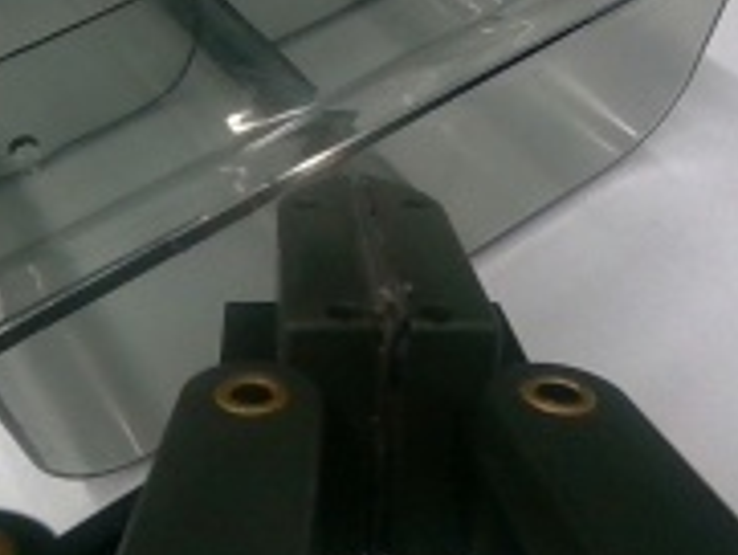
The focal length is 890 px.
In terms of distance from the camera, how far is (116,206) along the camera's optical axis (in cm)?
13.9

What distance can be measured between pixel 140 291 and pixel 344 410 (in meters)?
0.033

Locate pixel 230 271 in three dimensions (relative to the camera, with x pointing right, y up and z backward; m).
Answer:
(-0.014, 0.001, -0.090)

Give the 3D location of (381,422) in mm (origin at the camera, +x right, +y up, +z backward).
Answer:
(1, -12, -79)

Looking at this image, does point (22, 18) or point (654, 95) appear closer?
point (654, 95)

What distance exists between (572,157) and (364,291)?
8.0 cm

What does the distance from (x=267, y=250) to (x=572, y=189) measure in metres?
0.083

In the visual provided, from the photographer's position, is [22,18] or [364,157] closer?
[364,157]

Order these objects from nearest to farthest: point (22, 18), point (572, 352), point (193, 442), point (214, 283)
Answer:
point (193, 442) → point (214, 283) → point (572, 352) → point (22, 18)

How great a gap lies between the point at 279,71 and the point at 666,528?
0.126 meters

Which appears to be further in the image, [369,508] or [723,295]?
[723,295]

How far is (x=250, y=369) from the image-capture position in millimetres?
74

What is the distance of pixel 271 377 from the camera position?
2.88 inches

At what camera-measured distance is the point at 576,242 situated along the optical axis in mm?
153

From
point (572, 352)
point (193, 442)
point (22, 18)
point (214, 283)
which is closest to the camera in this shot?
point (193, 442)

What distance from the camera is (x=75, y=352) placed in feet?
0.324

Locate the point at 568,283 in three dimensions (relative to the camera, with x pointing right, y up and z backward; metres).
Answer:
(0.032, -0.001, -0.148)

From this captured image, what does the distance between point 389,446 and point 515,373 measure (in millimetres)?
13

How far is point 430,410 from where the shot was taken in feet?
0.256

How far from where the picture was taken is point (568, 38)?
0.385ft

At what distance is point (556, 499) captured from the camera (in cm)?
6.3

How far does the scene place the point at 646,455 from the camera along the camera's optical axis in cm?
6.8
